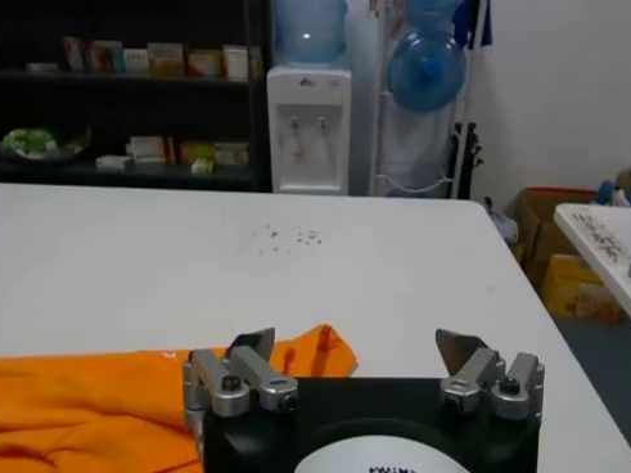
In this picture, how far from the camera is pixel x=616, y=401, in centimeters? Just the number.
130.2
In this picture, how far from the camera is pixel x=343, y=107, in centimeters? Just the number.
151.6
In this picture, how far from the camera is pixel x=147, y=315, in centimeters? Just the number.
46.5
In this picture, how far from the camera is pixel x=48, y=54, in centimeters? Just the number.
188.8
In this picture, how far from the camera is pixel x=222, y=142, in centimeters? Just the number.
191.6
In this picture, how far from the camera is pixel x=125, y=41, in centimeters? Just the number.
184.3
